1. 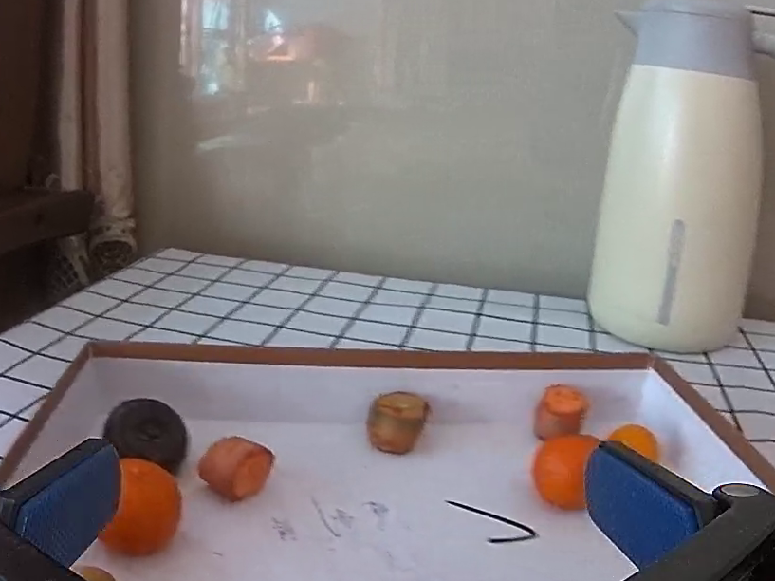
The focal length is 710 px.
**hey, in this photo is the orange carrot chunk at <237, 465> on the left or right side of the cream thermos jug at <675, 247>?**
left

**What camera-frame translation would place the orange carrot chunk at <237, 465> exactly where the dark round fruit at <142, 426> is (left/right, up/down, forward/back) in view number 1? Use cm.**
left: 4.9, then up: 1.4, then forward: 1.4

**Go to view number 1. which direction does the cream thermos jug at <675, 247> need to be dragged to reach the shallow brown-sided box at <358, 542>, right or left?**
left

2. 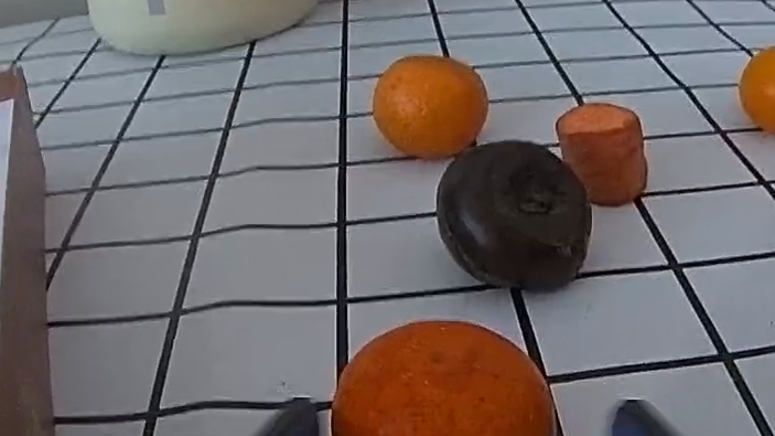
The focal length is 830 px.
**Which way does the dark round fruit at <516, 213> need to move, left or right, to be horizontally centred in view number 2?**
left

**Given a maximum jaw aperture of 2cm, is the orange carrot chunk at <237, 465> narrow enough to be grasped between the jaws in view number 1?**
Nope

